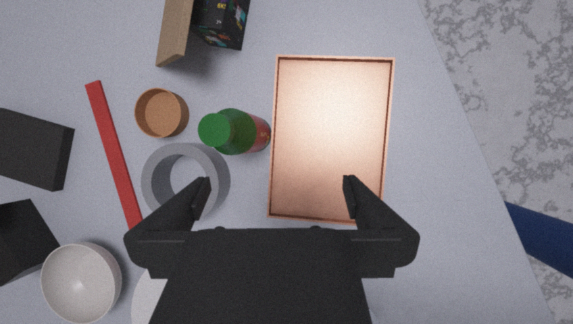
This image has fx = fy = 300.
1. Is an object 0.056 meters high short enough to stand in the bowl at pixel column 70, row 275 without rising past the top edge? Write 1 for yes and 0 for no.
0
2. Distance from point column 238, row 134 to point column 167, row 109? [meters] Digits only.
0.187
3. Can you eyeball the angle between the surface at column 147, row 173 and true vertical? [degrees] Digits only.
90
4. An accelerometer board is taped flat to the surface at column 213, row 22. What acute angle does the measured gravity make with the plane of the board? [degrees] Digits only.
90
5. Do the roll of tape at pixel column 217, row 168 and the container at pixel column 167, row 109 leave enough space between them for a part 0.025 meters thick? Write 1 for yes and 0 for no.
0
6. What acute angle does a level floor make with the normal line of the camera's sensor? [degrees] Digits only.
82
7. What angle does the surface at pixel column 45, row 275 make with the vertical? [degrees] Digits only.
5
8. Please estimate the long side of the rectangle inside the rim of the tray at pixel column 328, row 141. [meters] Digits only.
0.208
